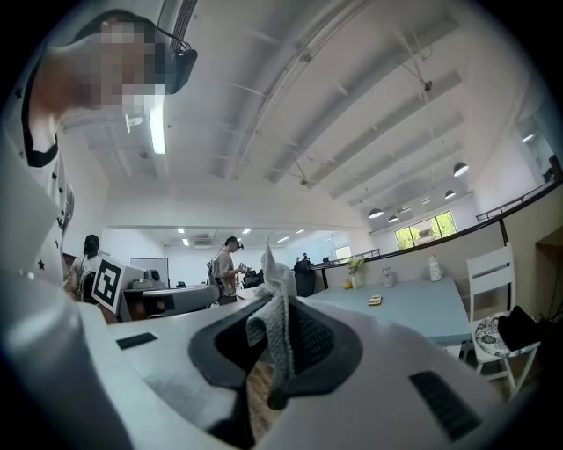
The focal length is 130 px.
(1) Camera-to-small yellowish slab seen at (376, 301) range? No need to be exact.
Solution: 67 centimetres
(2) am i right that the point at (282, 178) is further from camera than the point at (173, 263)
Solution: no
(3) What's farther from the viewpoint: the point at (266, 190) or the point at (266, 136)?
Solution: the point at (266, 190)
